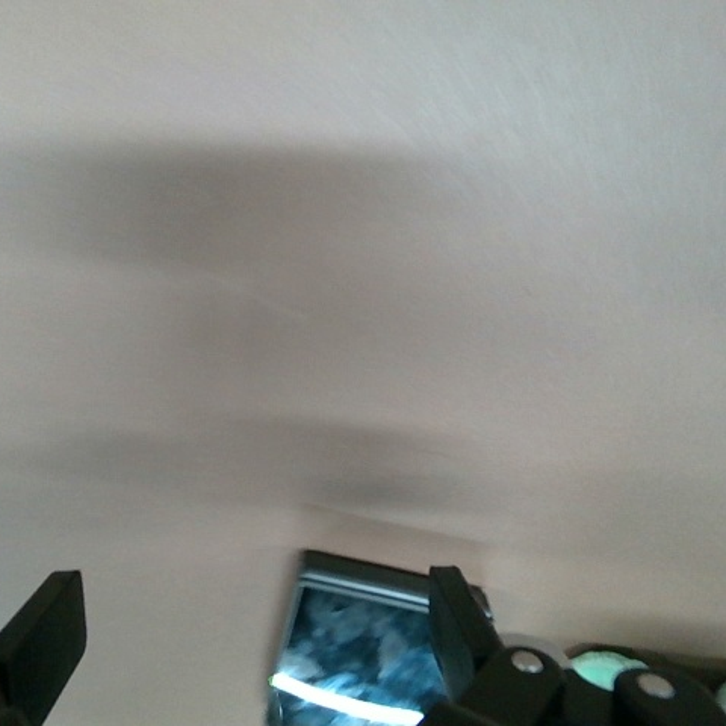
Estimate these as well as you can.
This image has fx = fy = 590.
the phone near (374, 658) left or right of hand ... right
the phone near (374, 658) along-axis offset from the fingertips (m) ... 0.054
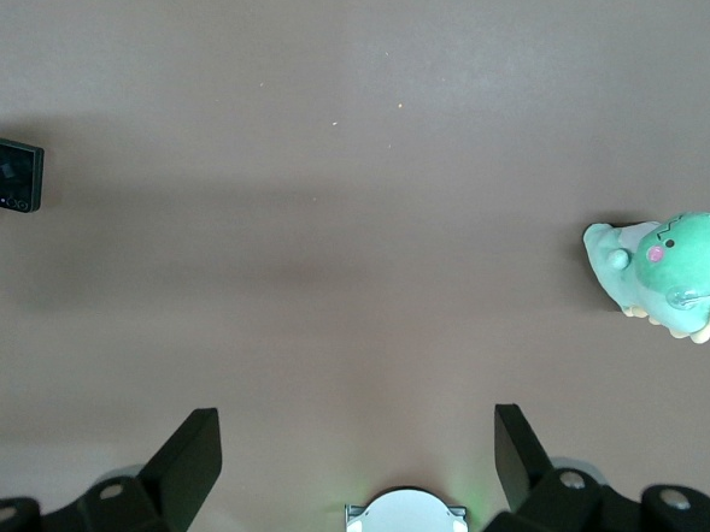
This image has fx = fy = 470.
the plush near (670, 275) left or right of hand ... right
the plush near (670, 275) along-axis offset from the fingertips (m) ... 0.290
